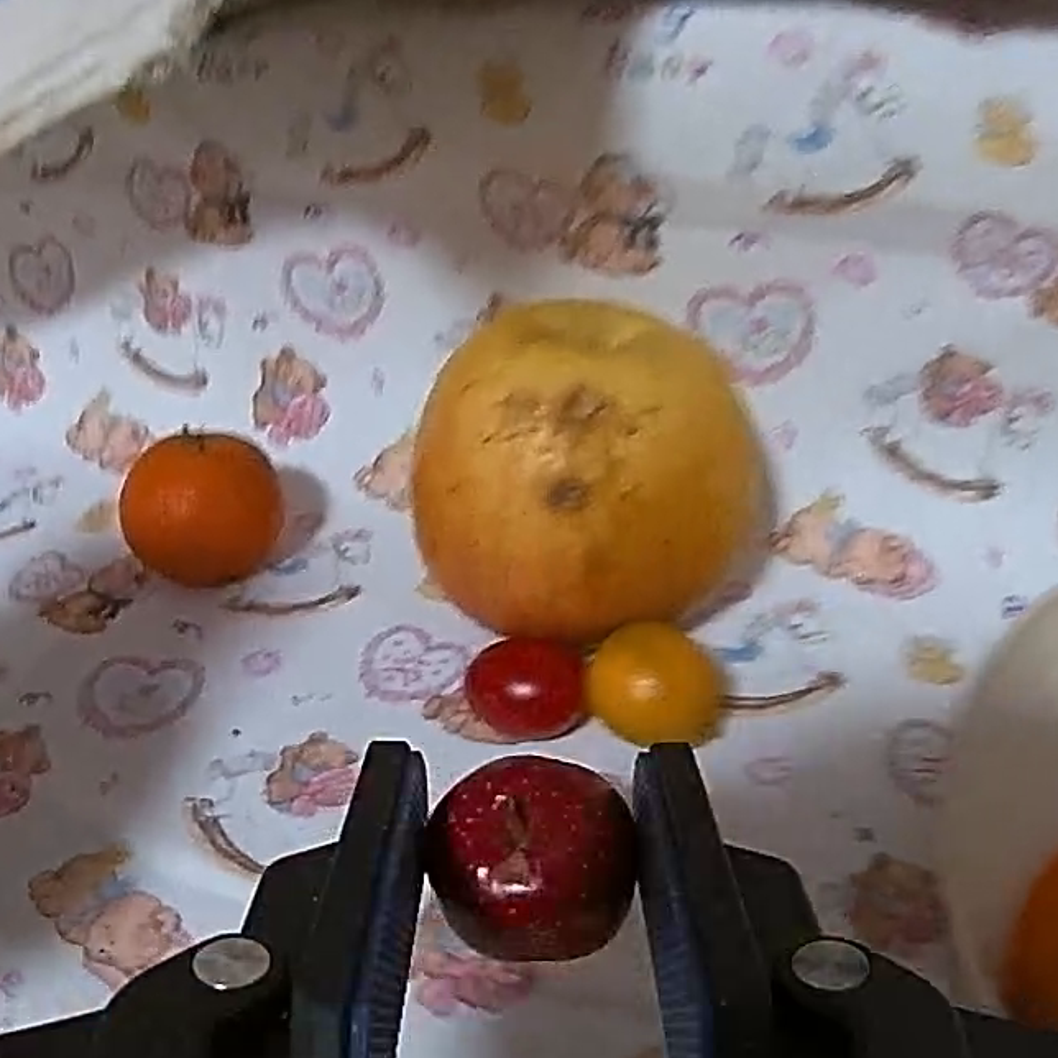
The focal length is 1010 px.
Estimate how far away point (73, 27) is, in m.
0.23
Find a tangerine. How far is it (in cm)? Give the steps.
Pixel: (204, 495)
Edge pixels: (200, 432), (200, 587)
Apparent span = 587 - 432 = 155 px
Physical span ≈ 4.4 cm
Depth = focal length × physical span / apparent span = 1010 × 4.4 / 155 = 28.7 cm
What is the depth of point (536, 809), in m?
0.11
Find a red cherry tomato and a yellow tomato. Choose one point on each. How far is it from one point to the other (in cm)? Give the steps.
Red cherry tomato: pixel (524, 689), depth ≈ 22.4 cm
Yellow tomato: pixel (653, 689), depth ≈ 21.3 cm
Gap in the image plane ≈ 2.8 cm
Depth gap = 22.4 - 21.3 = 1.1 cm
Straight-line distance = √(gap in the image plane² + depth gap²) = √(2.8² + 1.1²) = 3.0 cm
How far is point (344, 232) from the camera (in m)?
0.30
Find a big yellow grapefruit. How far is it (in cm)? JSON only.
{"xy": [588, 450], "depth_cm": 21.7}
